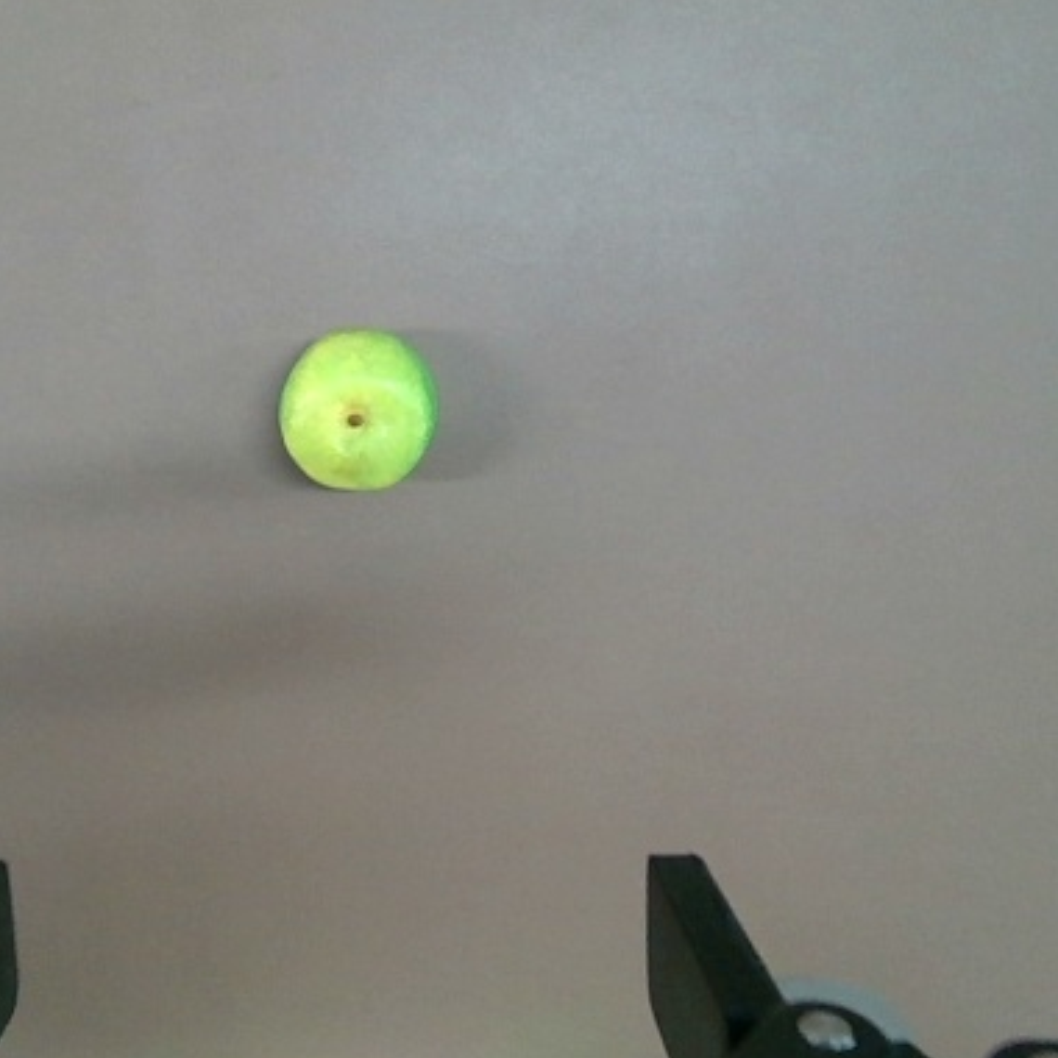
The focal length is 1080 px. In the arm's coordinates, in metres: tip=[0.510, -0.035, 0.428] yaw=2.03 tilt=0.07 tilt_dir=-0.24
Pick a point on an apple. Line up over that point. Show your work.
Apple: pixel (360, 399)
Going straight down, the gripper lands at: (407, 477)
Offset right in the image ≈ -0.022 m
Offset up in the image ≈ 0.040 m
Image right, in the arm's axes = (cos(yaw), sin(yaw)) = (cos(2.03), sin(2.03)) = (-0.443, 0.896)
Image up, in the arm's axes = (-sin(yaw), cos(yaw)) = (-0.896, -0.443)
Move = offset right × image right + offset up × image up = -0.022 × (-0.443, 0.896) + 0.040 × (-0.896, -0.443) = (-0.026, -0.037) m
New position = tip + move = (0.510, -0.035) + (-0.026, -0.037) = (0.484, -0.072) m
Length of the move = √((-0.026)² + (-0.037)²) = 0.045 m
Lined up before moving (within 0.02 m)? 0.045 ≥ 0.02, so no
